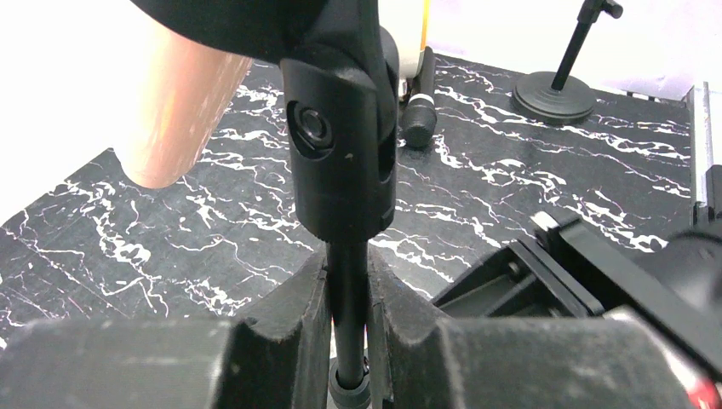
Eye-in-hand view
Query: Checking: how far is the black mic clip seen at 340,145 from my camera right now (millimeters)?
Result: ~76 millimeters
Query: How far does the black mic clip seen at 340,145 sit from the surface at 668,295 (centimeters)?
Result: ~12.0 centimeters
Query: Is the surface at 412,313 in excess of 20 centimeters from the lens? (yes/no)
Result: No
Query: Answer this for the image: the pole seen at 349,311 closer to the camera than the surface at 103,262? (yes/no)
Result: Yes
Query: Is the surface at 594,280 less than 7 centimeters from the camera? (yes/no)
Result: No
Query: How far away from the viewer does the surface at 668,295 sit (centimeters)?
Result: ~11.8 centimeters
